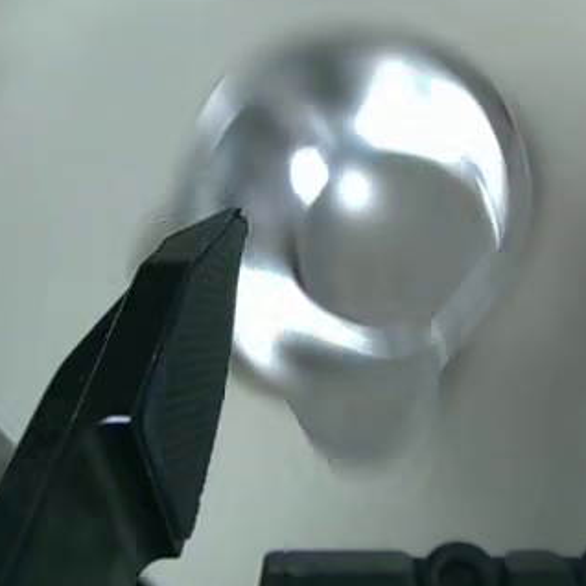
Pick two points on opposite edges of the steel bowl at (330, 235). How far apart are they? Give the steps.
Actual size ≈ 12.4 cm
Edges: (249, 370), (443, 50)
Size in the image = √((443 − 249)² + (370 − 50)²) = 374 px
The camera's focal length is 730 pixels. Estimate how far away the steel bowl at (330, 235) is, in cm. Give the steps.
Distance = focal length × actual size / size in the image = 730 × 12.4 / 374 = 24.2 cm
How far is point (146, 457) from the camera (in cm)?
6.9
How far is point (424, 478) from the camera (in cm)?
19.6
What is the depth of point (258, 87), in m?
0.270
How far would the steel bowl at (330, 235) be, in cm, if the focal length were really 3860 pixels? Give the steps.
Distance = focal length × actual size / size in the image = 3860 × 12.4 / 374 = 128.0 cm
